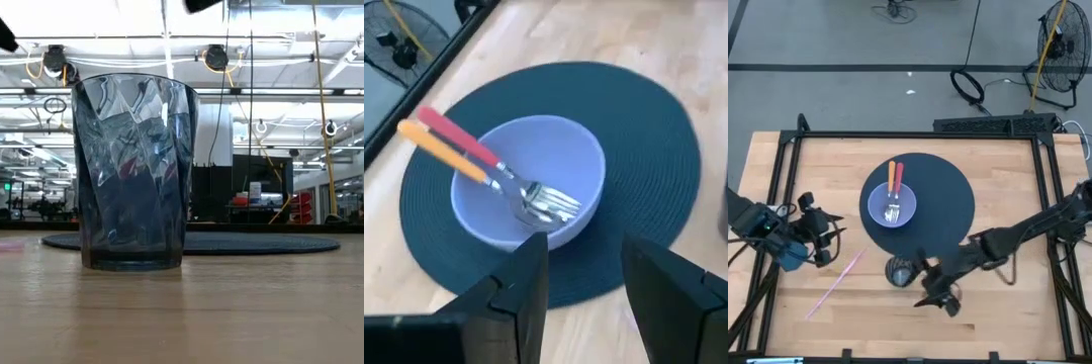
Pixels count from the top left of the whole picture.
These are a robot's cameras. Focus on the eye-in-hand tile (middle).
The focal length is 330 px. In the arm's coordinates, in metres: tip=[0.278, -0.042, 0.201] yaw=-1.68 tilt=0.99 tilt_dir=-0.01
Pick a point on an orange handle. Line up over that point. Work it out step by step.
Orange handle: at (438, 150)
Spot straight below the gripper: (599, 351)
Gap right in the picture: about -0.136 m
Gap up in the picture: about 0.159 m
Picture right, in the arm's axes = (cos(yaw), sin(yaw)) = (cos(-1.68), sin(-1.68)) = (-0.109, -0.994)
Picture up, in the arm's axes = (-sin(yaw), cos(yaw)) = (0.994, -0.109)
Move = gap right * picture right + gap up * picture up = -0.136 * (-0.109, -0.994) + 0.159 * (0.994, -0.109) = (0.173, 0.118) m
Target = tip + move = (0.278, -0.042) + (0.173, 0.118) = (0.451, 0.076) m
Length of the move = sqrt(0.173^2 + 0.118^2) = 0.209 m
Lined up to begin with (within 0.02 m)? 0.209 >= 0.02, so no
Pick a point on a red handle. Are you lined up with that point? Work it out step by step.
Red handle: at (456, 137)
Spot straight below the gripper: (599, 351)
Gap right in the picture: about -0.123 m
Gap up in the picture: about 0.181 m
Picture right, in the arm's axes = (cos(yaw), sin(yaw)) = (cos(-1.68), sin(-1.68)) = (-0.109, -0.994)
Picture up, in the arm's axes = (-sin(yaw), cos(yaw)) = (0.994, -0.109)
Move = gap right * picture right + gap up * picture up = -0.123 * (-0.109, -0.994) + 0.181 * (0.994, -0.109) = (0.193, 0.103) m
Target = tip + move = (0.278, -0.042) + (0.193, 0.103) = (0.471, 0.061) m
Length of the move = sqrt(0.193^2 + 0.103^2) = 0.219 m
Lined up (within 0.02 m)? 0.219 >= 0.02, so no
